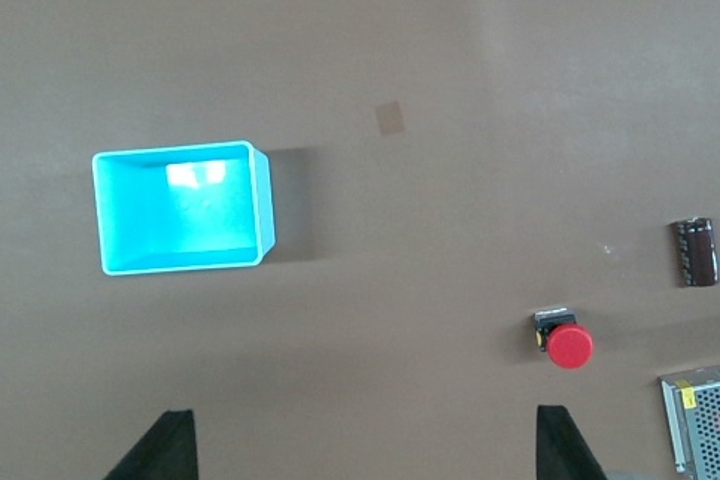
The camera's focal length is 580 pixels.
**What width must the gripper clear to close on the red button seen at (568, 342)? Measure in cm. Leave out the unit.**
3.8

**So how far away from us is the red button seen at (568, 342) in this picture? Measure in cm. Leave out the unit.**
48.8

